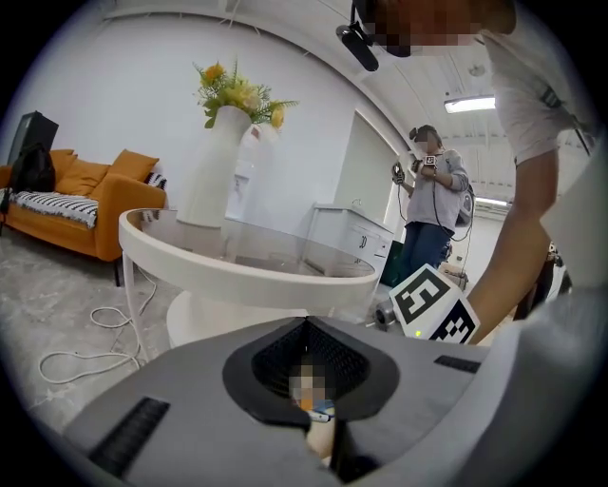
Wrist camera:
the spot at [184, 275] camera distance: 8.5 cm
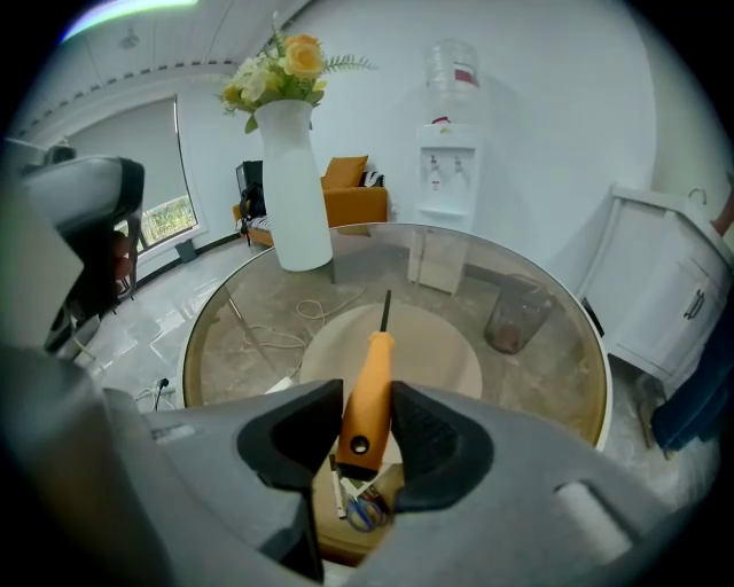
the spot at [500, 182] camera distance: 71.6 cm
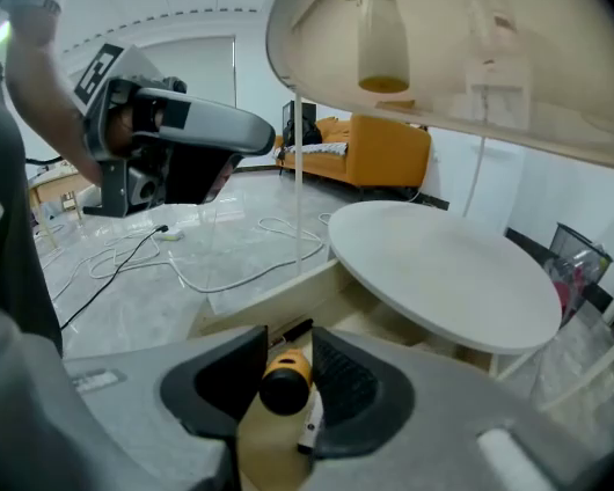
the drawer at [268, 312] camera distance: 20.2 cm
